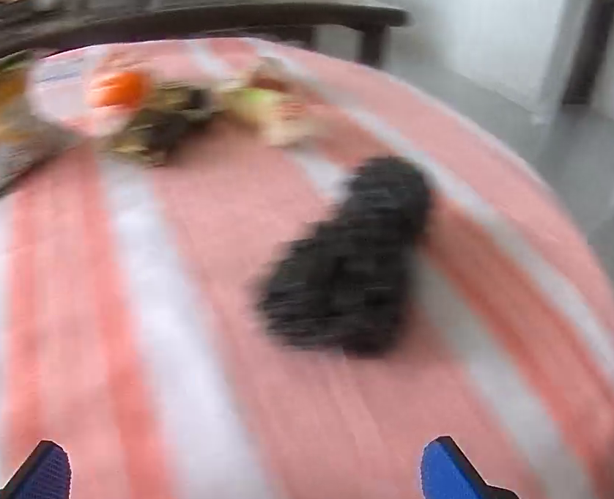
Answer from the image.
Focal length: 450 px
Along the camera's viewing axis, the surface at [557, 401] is 6.3 inches out.
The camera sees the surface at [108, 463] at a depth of 4.5 inches.
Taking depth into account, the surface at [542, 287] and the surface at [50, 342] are 9.3 inches apart.
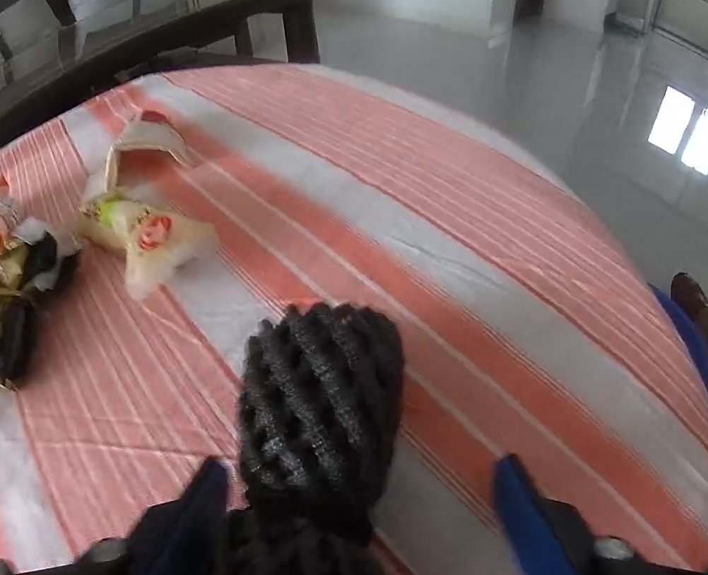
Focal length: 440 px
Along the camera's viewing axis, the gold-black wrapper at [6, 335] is 5.4 inches out.
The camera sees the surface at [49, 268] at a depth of 6.4 inches.
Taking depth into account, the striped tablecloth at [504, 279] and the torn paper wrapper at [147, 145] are 8.0 inches apart.
